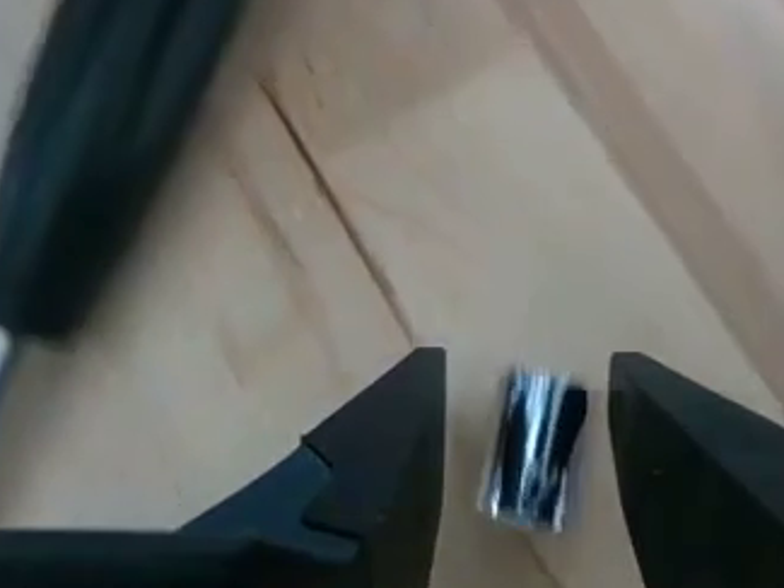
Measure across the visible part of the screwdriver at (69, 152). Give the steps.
True size ≈ 2.5 cm
Edge pixels: (12, 129), (154, 188)
Size in the image = √((154 - 12)² + (188 - 129)²) = 154 px
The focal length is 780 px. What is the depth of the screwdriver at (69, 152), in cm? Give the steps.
Depth = focal length · true size / size in the image = 780 · 2.5 / 154 = 12.7 cm
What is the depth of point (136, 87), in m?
0.13
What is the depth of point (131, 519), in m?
0.12
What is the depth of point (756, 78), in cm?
13.9
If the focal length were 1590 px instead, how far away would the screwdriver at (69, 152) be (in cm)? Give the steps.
Depth = focal length · true size / size in the image = 1590 · 2.5 / 154 = 25.8 cm
